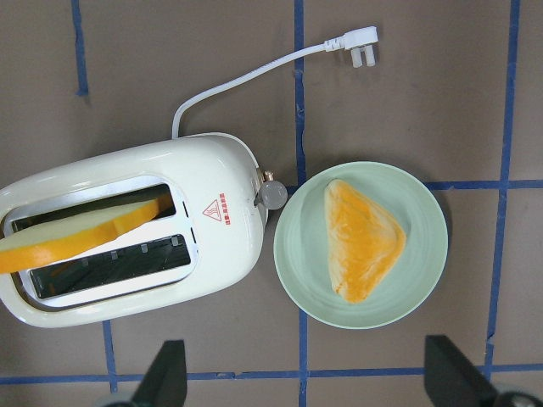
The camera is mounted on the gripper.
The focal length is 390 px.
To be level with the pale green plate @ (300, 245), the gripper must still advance 31.0 centimetres.
